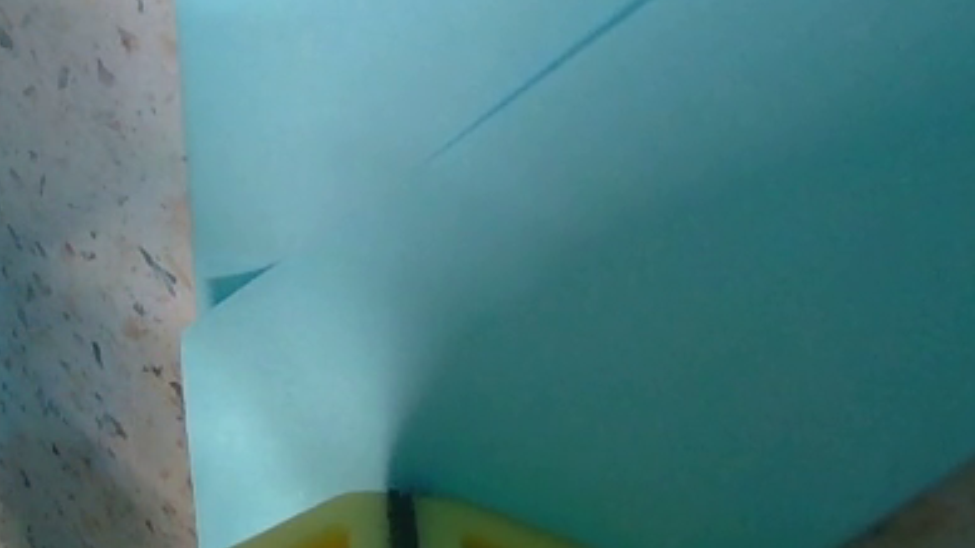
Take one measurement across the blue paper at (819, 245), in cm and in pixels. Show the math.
Physical size ≈ 3.2 cm
Opposite edges: (647, 5), (970, 456)
Size in the image = √((970 − 647)² + (456 − 5)²) = 555 px
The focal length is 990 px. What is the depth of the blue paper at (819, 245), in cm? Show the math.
Depth = focal length × physical size / size in the image = 990 × 3.2 / 555 = 5.7 cm
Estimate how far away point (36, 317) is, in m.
0.140
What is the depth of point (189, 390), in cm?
11.4
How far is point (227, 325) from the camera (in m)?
0.103
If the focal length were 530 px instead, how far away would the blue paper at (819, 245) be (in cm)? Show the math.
Depth = focal length × physical size / size in the image = 530 × 3.2 / 555 = 3.1 cm
